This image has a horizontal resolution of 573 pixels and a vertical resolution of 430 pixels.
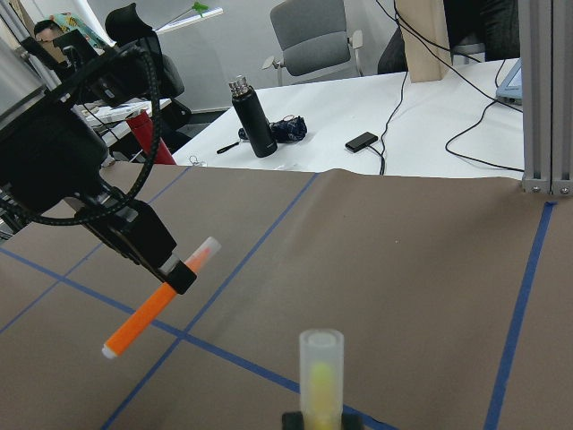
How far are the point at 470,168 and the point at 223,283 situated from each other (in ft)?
1.515

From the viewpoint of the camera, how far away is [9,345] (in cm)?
50.4

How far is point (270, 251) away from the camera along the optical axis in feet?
1.665

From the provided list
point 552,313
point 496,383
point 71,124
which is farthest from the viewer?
point 552,313

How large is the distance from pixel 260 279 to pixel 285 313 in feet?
0.204

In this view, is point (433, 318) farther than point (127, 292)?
No

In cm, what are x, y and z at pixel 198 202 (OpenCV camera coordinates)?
(-13.7, -1.6, 64.2)

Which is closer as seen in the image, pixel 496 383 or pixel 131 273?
pixel 496 383

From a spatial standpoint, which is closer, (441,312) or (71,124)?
(71,124)

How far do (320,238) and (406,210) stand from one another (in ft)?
0.354

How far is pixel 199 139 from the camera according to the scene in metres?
1.080

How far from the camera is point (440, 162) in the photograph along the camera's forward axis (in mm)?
726

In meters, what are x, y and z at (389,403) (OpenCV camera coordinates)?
(0.081, 0.151, 0.328)

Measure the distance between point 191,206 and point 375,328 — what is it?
0.362m

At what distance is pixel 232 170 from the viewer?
2.259ft

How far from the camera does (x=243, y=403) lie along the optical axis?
1.187 ft

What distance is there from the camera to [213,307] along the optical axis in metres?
0.461

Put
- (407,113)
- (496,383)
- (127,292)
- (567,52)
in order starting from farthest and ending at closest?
1. (407,113)
2. (127,292)
3. (567,52)
4. (496,383)

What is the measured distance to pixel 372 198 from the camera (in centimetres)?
53.0

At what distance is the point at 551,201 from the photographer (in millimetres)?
443

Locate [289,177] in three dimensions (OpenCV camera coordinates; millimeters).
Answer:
(4, -54, 622)

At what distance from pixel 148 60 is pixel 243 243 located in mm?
299

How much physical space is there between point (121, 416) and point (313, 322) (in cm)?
20.0
